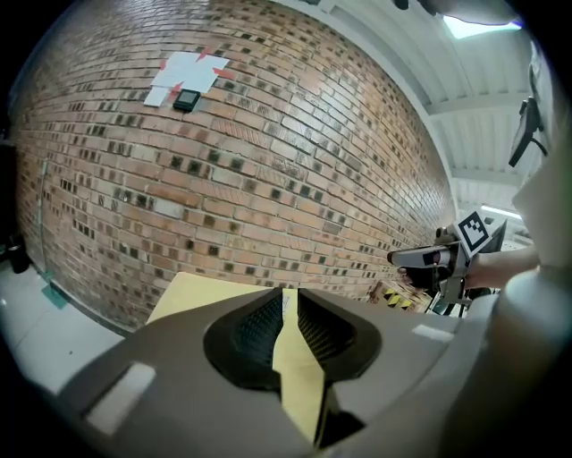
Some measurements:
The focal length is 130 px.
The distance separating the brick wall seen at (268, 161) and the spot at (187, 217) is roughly fifteen inches.
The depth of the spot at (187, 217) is eighteen inches.
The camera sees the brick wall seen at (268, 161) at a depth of twenty inches.
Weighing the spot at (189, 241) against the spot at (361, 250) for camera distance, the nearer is the spot at (189, 241).
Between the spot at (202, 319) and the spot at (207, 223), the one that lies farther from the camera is the spot at (207, 223).
